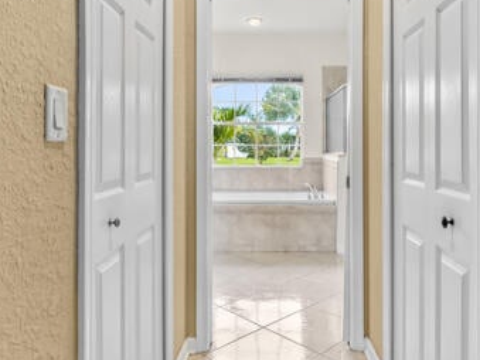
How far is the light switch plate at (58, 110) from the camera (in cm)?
91.7
